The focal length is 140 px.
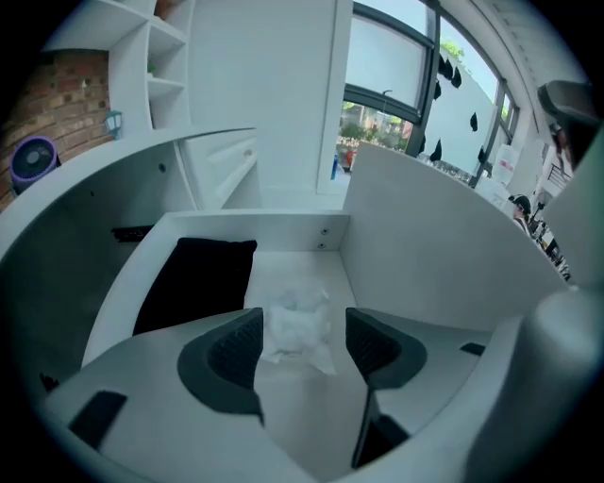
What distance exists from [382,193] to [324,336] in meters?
0.177

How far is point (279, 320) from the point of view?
155mm

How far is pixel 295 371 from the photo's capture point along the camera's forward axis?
0.123 meters

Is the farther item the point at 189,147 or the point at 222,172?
the point at 222,172

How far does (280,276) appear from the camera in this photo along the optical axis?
0.211 metres

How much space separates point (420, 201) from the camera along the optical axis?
0.294 feet

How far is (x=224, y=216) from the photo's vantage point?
187 millimetres

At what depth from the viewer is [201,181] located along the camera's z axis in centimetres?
18.8

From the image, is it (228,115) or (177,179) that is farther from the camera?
(228,115)

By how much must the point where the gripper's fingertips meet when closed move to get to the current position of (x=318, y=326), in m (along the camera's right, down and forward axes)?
(0.010, 0.055, 0.049)

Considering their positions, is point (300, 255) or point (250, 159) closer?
point (300, 255)

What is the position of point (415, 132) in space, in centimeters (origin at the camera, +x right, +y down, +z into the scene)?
(108.4, -103.8, 97.7)

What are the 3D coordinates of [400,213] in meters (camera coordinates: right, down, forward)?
(0.087, -0.023, 0.114)

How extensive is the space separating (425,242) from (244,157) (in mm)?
505

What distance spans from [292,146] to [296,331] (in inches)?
36.29

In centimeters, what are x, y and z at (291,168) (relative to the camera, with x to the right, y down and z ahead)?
(-8.5, -46.2, 87.3)

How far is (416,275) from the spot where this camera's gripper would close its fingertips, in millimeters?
88

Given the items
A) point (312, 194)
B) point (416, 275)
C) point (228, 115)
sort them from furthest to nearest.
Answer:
point (312, 194) > point (228, 115) > point (416, 275)

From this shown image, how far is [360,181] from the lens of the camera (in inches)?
7.19

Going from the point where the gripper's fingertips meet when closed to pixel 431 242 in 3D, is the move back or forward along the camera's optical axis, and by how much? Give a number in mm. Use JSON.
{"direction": "back", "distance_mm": 27}

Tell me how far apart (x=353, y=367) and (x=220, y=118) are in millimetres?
1057

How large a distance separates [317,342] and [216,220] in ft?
0.695

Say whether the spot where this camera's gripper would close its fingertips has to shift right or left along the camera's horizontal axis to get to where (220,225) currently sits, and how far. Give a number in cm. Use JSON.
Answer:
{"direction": "left", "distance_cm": 13.3}

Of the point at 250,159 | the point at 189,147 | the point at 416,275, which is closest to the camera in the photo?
the point at 416,275

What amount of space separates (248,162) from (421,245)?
0.547 metres

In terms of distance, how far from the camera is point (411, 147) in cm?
108.7

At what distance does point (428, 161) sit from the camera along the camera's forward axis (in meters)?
1.224
